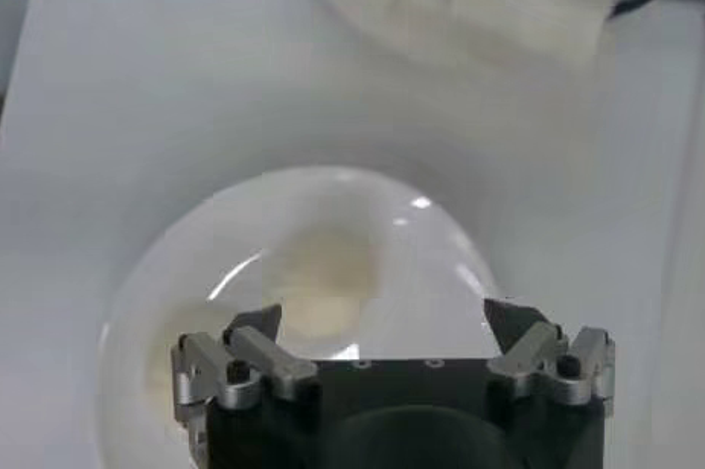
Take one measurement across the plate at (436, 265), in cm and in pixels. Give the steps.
Actual size ~ 27.6 cm
Edge pixels: (99, 363), (464, 235)
Apparent size = sqrt((464 - 99)**2 + (363 - 235)**2) = 387 px
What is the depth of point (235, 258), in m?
0.37
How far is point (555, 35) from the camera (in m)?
0.23
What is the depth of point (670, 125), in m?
0.50
